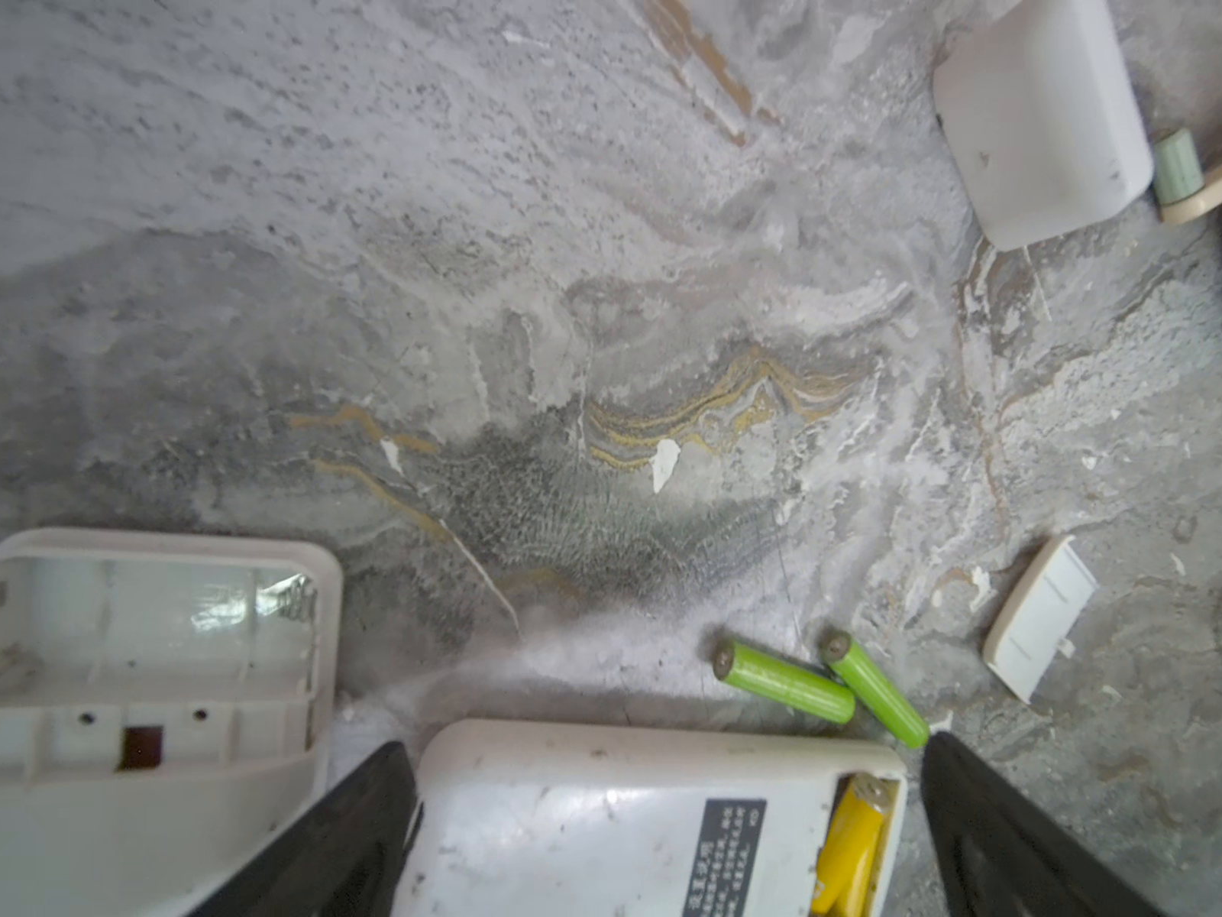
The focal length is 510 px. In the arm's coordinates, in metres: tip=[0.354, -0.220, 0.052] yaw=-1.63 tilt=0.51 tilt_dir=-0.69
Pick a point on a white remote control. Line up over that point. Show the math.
White remote control: pixel (622, 818)
Spot straight below the gripper: (610, 674)
Offset right in the image ≈ -0.001 m
Offset up in the image ≈ -0.025 m
Image right, in the arm's axes = (cos(yaw), sin(yaw)) = (cos(-1.63), sin(-1.63)) = (-0.059, -0.998)
Image up, in the arm's axes = (-sin(yaw), cos(yaw)) = (0.998, -0.059)
Move = offset right · image right + offset up · image up = -0.001 · (-0.059, -0.998) + (-0.025) · (0.998, -0.059) = (-0.025, 0.002) m
New position = tip + move = (0.354, -0.220) + (-0.025, 0.002) = (0.329, -0.218) m
Distance to move = √((-0.025)² + 0.002²) = 0.025 m
Lined up already (within 0.02 m)? 0.025 ≥ 0.02, so no
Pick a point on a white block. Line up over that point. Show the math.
White block: pixel (1042, 127)
Spot straight below the gripper: (610, 674)
Offset right in the image ≈ 0.105 m
Offset up in the image ≈ 0.129 m
Image right, in the arm's axes = (cos(yaw), sin(yaw)) = (cos(-1.63), sin(-1.63)) = (-0.059, -0.998)
Image up, in the arm's axes = (-sin(yaw), cos(yaw)) = (0.998, -0.059)
Move = offset right · image right + offset up · image up = 0.105 · (-0.059, -0.998) + 0.129 · (0.998, -0.059) = (0.123, -0.112) m
New position = tip + move = (0.354, -0.220) + (0.123, -0.112) = (0.477, -0.332) m
Distance to move = √(0.123² + (-0.112)²) = 0.166 m
Lined up already (within 0.02 m)? 0.166 ≥ 0.02, so no
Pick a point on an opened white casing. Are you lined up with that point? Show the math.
Opened white casing: pixel (137, 660)
Spot straight below the gripper: (610, 674)
Offset right in the image ≈ -0.091 m
Offset up in the image ≈ 0.020 m
Image right, in the arm's axes = (cos(yaw), sin(yaw)) = (cos(-1.63), sin(-1.63)) = (-0.059, -0.998)
Image up, in the arm's axes = (-sin(yaw), cos(yaw)) = (0.998, -0.059)
Move = offset right · image right + offset up · image up = -0.091 · (-0.059, -0.998) + 0.020 · (0.998, -0.059) = (0.025, 0.090) m
New position = tip + move = (0.354, -0.220) + (0.025, 0.090) = (0.379, -0.130) m
Distance to move = √(0.025² + 0.090²) = 0.093 m
Lined up (within 0.02 m)? 0.093 ≥ 0.02, so no
